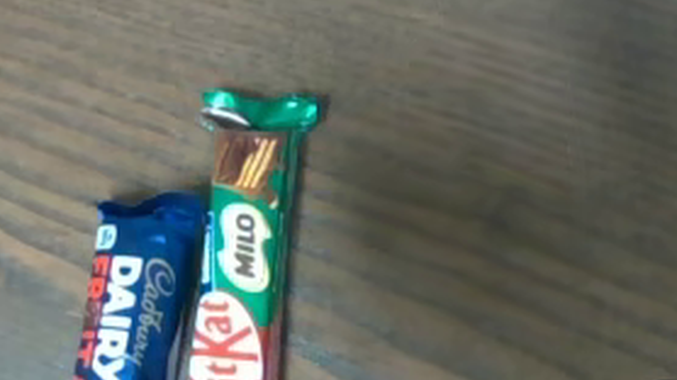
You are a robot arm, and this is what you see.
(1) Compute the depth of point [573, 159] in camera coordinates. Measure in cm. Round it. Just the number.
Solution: 28
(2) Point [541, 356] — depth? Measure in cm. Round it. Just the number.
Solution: 26
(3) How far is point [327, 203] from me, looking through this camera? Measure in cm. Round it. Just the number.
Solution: 27
